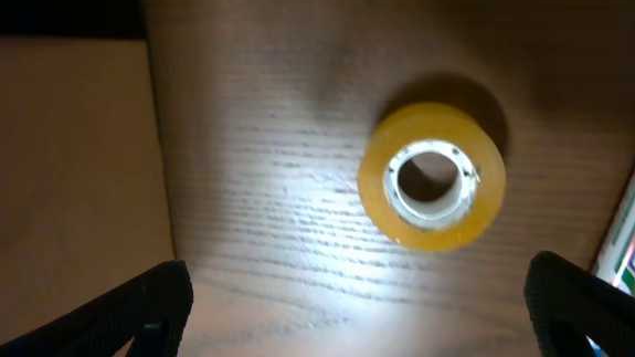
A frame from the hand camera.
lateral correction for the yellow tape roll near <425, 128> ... right
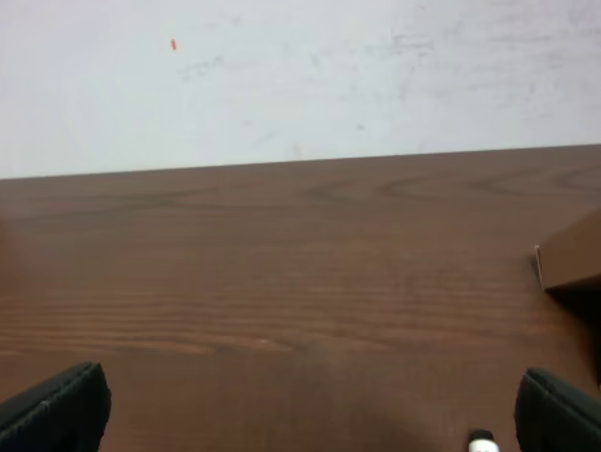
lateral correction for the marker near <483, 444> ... right
